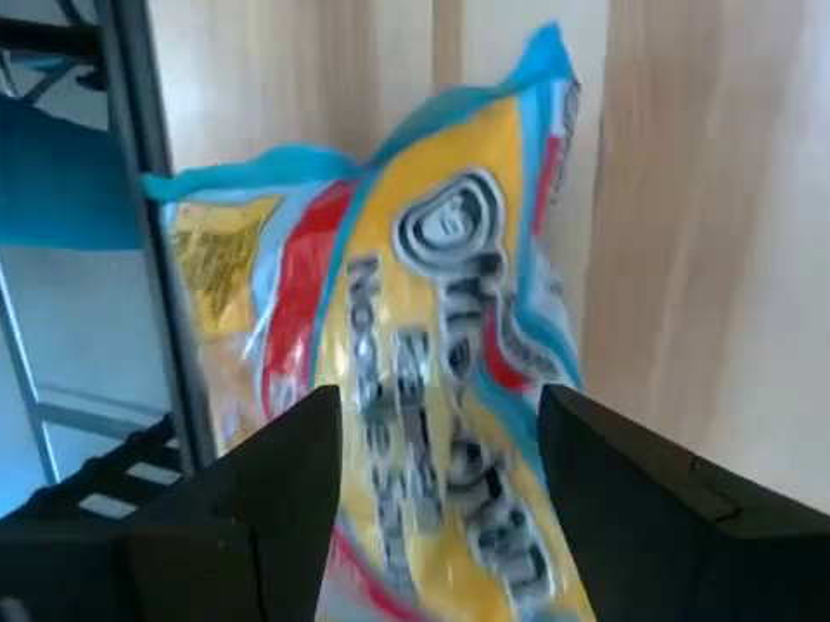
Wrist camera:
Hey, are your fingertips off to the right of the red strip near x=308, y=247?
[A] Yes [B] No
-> A
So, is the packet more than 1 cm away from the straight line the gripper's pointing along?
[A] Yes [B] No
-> A
